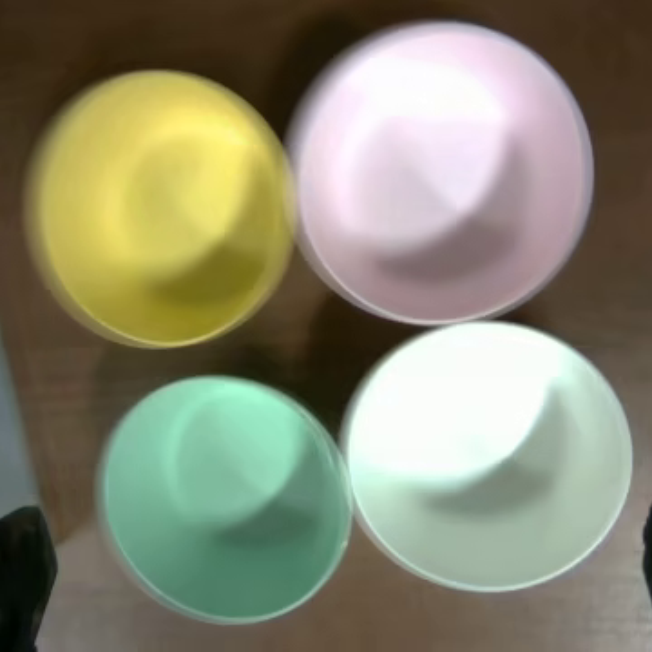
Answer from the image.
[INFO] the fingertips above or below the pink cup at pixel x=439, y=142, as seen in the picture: below
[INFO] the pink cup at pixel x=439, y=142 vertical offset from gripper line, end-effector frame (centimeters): up by 3.2
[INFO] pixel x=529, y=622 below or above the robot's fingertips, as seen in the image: below
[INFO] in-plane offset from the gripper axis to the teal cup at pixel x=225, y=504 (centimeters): left by 6.3, down by 15.7
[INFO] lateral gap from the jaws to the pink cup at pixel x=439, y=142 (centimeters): right by 5.1
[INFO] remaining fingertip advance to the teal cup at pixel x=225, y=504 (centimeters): 18.5
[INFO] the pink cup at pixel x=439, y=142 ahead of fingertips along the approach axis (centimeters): 23.5
